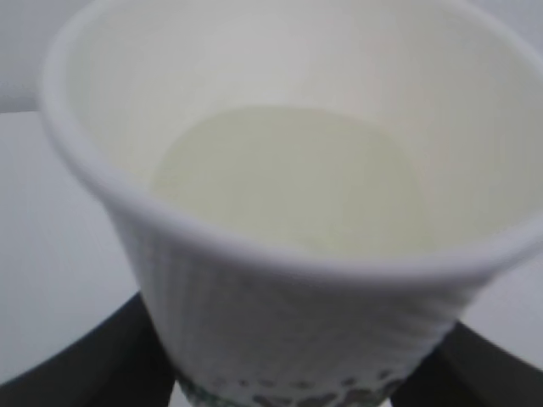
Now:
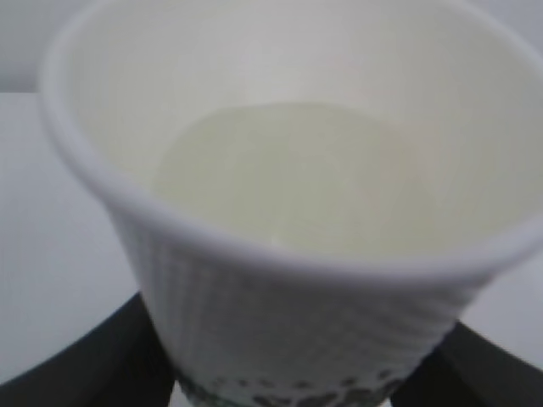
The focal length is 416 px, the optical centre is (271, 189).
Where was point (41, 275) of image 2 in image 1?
[55, 247]
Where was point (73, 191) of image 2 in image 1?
[68, 187]
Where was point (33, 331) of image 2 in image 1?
[57, 283]
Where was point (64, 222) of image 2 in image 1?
[65, 210]
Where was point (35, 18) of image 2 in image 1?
[18, 51]
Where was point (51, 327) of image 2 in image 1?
[70, 279]
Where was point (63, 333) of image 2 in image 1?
[79, 282]
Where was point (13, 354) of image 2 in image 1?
[45, 298]
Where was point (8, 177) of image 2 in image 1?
[13, 181]
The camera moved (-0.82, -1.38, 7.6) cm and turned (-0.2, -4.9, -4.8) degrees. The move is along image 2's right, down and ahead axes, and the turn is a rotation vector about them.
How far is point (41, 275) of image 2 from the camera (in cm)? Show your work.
Same point in image 1: (55, 247)
Lens distortion: small
With the camera's turn undone = (55, 247) rotated by (0.2, 4.9, 4.8) degrees = (95, 227)
Parallax in x = 95 - 41 = 54 px
Pixels from centre = 95 - 271 = -176 px
Depth = (focal length * move right - pixels from centre * move ahead) / parallax = (416 * (-0.82) - (-176) * 7.6) / 54 = (-341.12 - (-1337.6)) / 54 = 996.48 / 54 = 18.5 cm
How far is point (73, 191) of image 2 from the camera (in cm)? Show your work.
Same point in image 1: (68, 187)
Lens distortion: small
With the camera's turn undone = (68, 187) rotated by (0.2, 4.9, 4.8) degrees = (111, 171)
Parallax in x = 111 - 73 = 38 px
Pixels from centre = 111 - 271 = -160 px
Depth = (focal length * move right - pixels from centre * move ahead) / parallax = (416 * (-0.82) - (-160) * 7.6) / 38 = (-341.12 - (-1216)) / 38 = 874.88 / 38 = 23.0 cm
